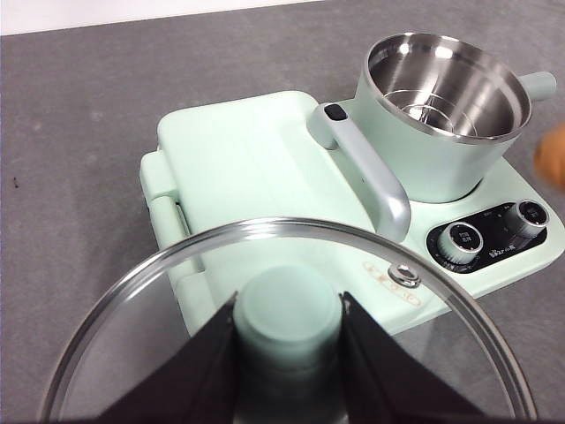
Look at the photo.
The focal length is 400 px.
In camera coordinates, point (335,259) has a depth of 20 cm.
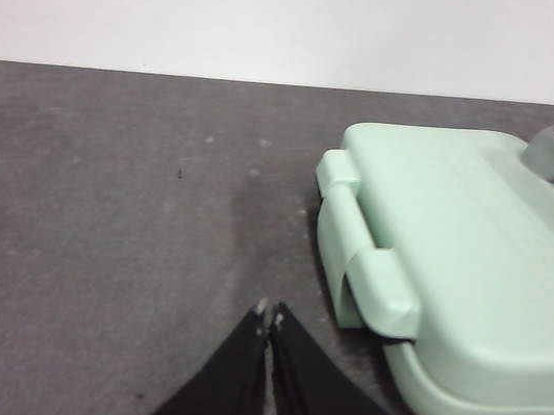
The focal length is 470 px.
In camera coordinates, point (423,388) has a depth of 24 cm.
